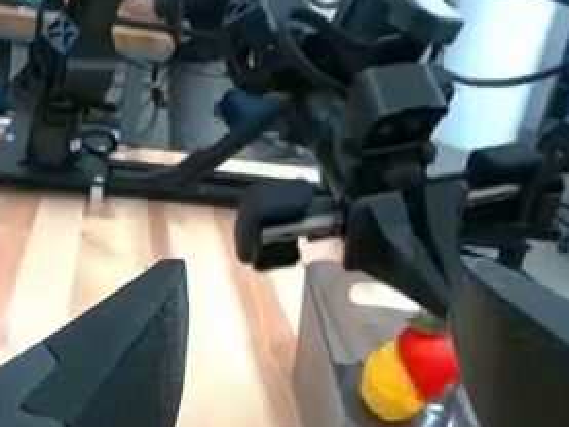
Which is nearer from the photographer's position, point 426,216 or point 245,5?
point 426,216

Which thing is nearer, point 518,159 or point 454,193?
point 454,193

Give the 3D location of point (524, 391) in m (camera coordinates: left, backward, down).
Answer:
(-0.029, -0.084, 0.021)

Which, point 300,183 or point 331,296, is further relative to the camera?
point 331,296

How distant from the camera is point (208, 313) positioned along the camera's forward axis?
0.55m

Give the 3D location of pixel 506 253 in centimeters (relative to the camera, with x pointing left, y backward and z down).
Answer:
(-28.9, -89.0, 5.1)

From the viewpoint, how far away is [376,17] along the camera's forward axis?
422 mm

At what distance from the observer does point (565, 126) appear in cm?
84.2

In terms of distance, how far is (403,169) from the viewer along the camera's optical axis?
39.8cm

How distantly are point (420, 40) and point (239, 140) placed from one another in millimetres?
357

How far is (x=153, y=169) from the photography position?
77.5cm

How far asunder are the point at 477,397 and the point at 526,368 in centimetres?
1.7

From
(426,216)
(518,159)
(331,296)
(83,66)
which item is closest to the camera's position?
(426,216)

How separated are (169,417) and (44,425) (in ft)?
0.12

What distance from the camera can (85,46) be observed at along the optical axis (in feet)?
2.12

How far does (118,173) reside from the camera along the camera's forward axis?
738mm

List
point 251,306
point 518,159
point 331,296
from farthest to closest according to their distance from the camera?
point 518,159
point 251,306
point 331,296

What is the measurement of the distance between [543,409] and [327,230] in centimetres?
31.7

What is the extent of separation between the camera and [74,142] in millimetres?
723

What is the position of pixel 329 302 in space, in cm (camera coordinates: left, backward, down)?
(-3.3, -50.0, 6.5)

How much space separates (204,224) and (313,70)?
1.023 feet

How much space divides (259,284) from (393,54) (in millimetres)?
273

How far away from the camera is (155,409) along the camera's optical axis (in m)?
0.08
